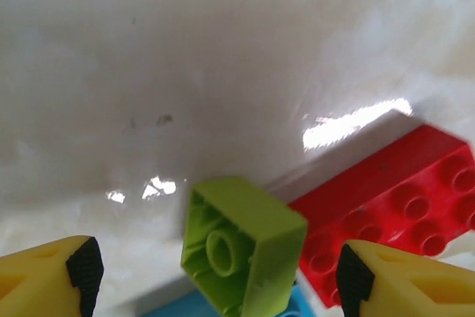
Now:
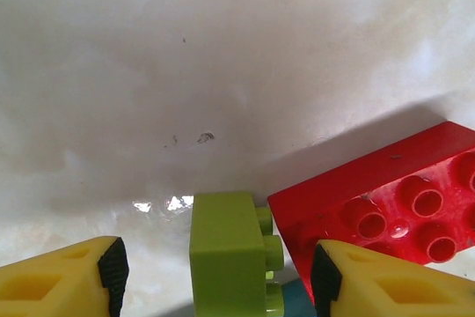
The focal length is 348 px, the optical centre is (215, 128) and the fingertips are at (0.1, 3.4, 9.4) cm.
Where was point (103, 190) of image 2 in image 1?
[64, 181]
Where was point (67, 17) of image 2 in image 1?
[5, 5]
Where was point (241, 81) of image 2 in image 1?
[196, 60]
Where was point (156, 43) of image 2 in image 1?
[103, 27]
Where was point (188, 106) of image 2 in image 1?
[143, 89]
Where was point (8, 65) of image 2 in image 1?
out of view
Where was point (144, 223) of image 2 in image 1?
[109, 210]
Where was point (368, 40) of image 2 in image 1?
[319, 13]
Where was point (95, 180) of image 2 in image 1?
[54, 171]
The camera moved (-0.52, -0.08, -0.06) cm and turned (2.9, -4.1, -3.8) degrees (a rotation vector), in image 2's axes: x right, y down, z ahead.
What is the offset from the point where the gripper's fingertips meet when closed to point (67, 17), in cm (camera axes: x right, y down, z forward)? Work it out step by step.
Same point in image 1: (5, 5)
Lens distortion: small
With the camera's turn undone = (5, 5) rotated by (-2.9, 4.1, 3.8) degrees = (48, 17)
Shift in x = 48 - 67 = -19 px
Pixels from centre = 48 - 215 = -167 px
Depth = (focal length · move right - pixels from centre · move ahead) / shift = (348 · (-0.52) - (-167) · (-0.06)) / (-19) = (-180.96 - 10.02) / (-19) = -190.98 / (-19) = 10.1 cm
Right of the camera = (x - centre x) · depth / focal length = (67 - 215) · 10.1 / 348 = -4.3 cm
Down from the camera = (y - centre y) · depth / focal length = (17 - 128) · 10.1 / 348 = -3.2 cm
Offset = (right, down, depth) - fingertips = (-4.3, -3.2, 10.1) - (0.1, 3.4, 9.4) = (-4.4, -6.6, 0.7) cm
Between the fingers? no
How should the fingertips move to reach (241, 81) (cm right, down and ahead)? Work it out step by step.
Same point in image 1: (196, 60)
Lens distortion: small
With the camera's turn undone = (196, 60) rotated by (-2.9, 4.1, 3.8) degrees = (225, 78)
Shift in x = 225 - 241 = -16 px
Pixels from centre = 225 - 215 = 10 px
Depth = (focal length · move right - pixels from centre · move ahead) / shift = (348 · (-0.52) - 10 · (-0.06)) / (-16) = (-180.96 - (-0.6)) / (-16) = -180.36 / (-16) = 11.3 cm
Right of the camera = (x - centre x) · depth / focal length = (241 - 215) · 11.3 / 348 = 0.8 cm
Down from the camera = (y - centre y) · depth / focal length = (81 - 128) · 11.3 / 348 = -1.5 cm
Offset = (right, down, depth) - fingertips = (0.8, -1.5, 11.3) - (0.1, 3.4, 9.4) = (0.7, -4.9, 1.9) cm
Between the fingers? no
